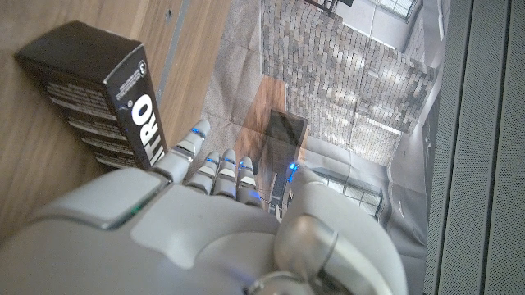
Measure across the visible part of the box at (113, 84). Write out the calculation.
Physical span ≈ 6.5 cm
Endpoints: (67, 122), (146, 58)
Apparent span = √((146 − 67)² + (122 − 58)²) = 102 px
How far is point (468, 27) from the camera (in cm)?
131.8
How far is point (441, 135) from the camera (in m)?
1.30
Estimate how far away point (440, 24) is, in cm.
73.1
